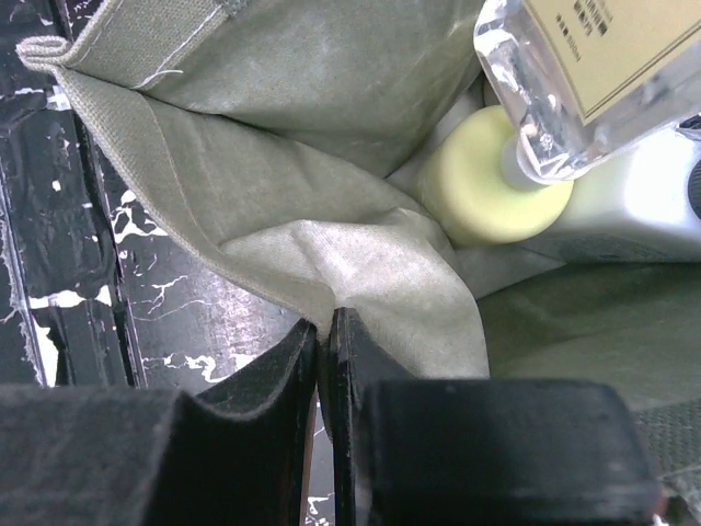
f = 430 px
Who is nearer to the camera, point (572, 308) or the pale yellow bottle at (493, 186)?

The pale yellow bottle at (493, 186).

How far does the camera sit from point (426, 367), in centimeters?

About 13.8cm.

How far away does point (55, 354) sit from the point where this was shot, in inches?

About 13.1in.

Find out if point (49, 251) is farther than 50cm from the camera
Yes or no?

No.

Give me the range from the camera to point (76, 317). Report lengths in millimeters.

About 335mm.

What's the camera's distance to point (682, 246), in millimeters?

About 200mm.

